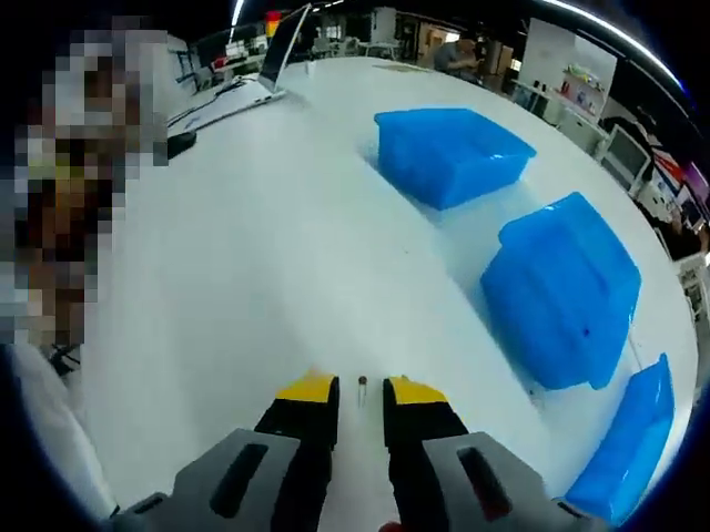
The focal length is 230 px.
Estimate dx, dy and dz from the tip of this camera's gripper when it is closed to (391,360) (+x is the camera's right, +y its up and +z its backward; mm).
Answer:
(8, -1, -8)

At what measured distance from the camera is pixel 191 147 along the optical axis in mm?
317

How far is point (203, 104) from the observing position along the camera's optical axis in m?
0.51

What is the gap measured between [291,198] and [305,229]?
1.85 inches

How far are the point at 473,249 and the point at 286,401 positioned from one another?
17.7 centimetres

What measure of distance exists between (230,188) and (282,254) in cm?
12.9

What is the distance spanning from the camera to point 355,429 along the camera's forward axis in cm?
11.3

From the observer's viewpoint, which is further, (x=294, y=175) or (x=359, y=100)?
(x=359, y=100)

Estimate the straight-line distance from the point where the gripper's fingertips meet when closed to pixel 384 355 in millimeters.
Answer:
11

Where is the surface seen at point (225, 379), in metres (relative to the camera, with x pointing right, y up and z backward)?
(-0.088, -0.074, -0.125)

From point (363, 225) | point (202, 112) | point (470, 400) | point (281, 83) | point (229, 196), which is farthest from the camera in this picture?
point (281, 83)

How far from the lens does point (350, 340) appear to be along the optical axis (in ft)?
0.47

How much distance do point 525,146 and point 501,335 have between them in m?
0.23

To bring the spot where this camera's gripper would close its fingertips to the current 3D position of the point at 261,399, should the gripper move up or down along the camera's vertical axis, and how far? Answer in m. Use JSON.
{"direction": "down", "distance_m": 0.026}

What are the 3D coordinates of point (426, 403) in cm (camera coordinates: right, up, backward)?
(2.6, -5.4, -8.0)

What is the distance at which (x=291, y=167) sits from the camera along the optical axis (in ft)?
0.81

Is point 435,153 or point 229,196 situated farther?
point 229,196

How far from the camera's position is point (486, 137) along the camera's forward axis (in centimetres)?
25.5

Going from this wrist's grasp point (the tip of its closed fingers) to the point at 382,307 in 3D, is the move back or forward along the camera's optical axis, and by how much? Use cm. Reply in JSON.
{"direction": "forward", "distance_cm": 2.8}

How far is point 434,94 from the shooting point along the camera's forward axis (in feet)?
1.55

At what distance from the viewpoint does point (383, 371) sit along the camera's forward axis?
0.13 m

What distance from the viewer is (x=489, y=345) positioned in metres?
0.14

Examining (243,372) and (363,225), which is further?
(363,225)

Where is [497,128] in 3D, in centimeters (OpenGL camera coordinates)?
(18.2, 18.6, -23.2)

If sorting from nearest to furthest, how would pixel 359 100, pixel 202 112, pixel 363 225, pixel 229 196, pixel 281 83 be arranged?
pixel 363 225, pixel 229 196, pixel 359 100, pixel 202 112, pixel 281 83

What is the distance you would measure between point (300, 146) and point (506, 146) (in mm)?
273

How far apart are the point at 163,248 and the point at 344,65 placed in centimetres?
104.5
